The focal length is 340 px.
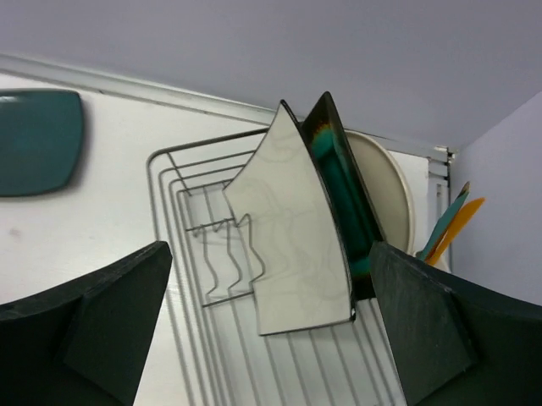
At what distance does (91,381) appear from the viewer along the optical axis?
8.5 cm

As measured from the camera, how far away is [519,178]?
45.6 centimetres

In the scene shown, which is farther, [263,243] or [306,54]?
[306,54]

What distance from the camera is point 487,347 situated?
0.07 m

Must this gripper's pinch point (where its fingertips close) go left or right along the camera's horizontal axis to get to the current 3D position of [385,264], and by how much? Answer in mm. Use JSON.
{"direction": "right", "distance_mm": 45}

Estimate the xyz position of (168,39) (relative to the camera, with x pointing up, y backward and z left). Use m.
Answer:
(0.237, -0.482, 0.146)

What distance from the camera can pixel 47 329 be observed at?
0.07 metres

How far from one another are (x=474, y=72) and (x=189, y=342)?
52.3 centimetres

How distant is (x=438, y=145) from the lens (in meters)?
0.60

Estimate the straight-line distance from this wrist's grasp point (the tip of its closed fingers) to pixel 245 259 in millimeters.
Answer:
346

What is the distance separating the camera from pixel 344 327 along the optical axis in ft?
1.54

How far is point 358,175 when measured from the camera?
302mm

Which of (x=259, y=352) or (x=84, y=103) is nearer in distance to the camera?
(x=259, y=352)

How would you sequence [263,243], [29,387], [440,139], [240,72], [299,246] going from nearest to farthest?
1. [29,387]
2. [299,246]
3. [263,243]
4. [240,72]
5. [440,139]

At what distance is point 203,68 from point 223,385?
1.521 ft

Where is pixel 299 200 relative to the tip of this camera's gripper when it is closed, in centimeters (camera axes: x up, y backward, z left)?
(2.2, -17.4, -3.0)

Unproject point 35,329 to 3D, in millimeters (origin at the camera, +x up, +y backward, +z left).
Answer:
(-25, -65, 46)

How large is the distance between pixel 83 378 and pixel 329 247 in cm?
22.6

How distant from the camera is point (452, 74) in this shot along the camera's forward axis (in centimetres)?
44.7

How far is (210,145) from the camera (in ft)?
1.79

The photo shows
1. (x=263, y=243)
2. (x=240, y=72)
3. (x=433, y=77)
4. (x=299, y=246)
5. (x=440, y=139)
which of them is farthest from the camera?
(x=440, y=139)

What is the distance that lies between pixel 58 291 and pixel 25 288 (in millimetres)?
460

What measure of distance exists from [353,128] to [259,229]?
0.29m

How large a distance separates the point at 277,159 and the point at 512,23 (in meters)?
0.30

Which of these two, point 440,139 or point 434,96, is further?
point 440,139

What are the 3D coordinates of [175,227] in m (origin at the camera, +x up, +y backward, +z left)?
(-0.038, -0.496, 0.137)

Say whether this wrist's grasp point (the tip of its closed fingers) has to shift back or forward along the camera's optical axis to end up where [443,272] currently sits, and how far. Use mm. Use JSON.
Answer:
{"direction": "back", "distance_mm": 47}
